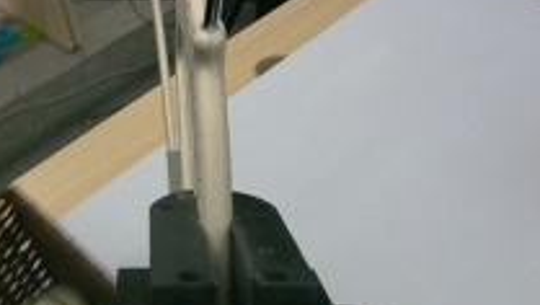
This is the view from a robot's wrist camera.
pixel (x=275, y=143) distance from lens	0.524 m
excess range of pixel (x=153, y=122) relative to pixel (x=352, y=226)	0.121 m
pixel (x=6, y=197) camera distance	0.330 m
